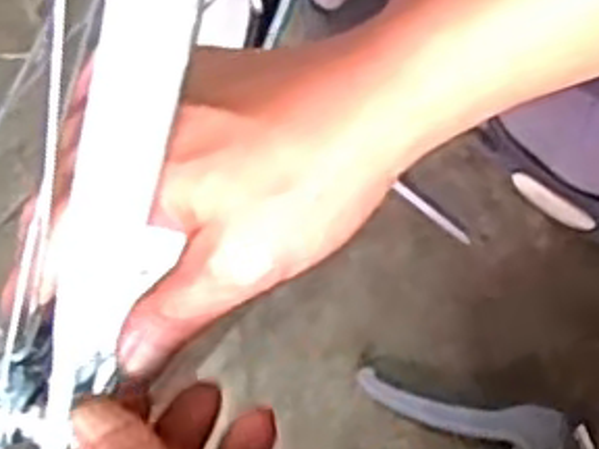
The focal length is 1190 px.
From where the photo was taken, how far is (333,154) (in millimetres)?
362

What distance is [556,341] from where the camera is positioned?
2.292ft

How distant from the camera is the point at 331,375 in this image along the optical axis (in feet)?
2.261

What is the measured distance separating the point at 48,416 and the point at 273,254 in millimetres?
95

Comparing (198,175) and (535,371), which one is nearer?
(198,175)

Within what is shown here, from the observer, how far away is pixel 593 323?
703mm

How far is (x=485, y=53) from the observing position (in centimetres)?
34.6

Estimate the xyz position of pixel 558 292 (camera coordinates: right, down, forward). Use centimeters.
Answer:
(15.8, 4.1, 71.2)

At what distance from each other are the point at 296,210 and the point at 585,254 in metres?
0.395

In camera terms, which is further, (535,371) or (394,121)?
(535,371)

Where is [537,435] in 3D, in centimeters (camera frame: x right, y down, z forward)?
(13.1, 11.6, 63.9)

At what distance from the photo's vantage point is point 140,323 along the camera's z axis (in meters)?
0.398

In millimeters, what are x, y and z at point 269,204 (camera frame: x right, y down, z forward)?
(-9, -6, 364)

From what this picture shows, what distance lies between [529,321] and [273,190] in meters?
0.378

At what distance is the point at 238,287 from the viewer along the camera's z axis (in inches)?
14.97

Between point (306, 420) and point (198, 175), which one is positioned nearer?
point (198, 175)

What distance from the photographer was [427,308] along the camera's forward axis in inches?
27.80

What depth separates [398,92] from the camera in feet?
1.167

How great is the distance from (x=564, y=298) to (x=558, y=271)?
18 millimetres

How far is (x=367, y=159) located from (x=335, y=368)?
0.343m

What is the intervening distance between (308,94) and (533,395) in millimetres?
373
